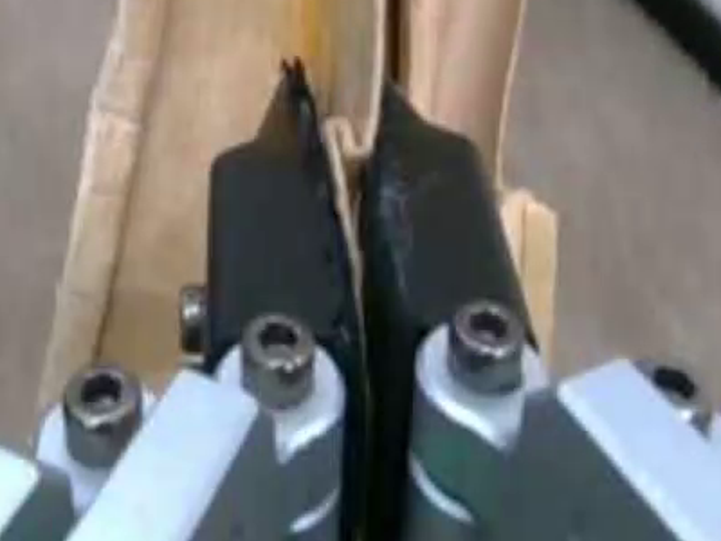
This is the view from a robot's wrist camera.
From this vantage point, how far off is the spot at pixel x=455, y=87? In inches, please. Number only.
6.4

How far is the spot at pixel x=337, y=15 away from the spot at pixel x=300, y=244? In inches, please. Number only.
1.5

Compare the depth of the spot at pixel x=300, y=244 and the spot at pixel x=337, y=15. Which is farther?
spot at pixel x=337, y=15

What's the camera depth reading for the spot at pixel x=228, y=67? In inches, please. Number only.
5.5

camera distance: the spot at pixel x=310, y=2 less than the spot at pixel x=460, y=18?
Yep

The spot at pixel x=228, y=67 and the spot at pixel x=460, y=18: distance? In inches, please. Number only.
1.8

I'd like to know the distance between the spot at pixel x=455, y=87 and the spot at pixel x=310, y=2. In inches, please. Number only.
1.4

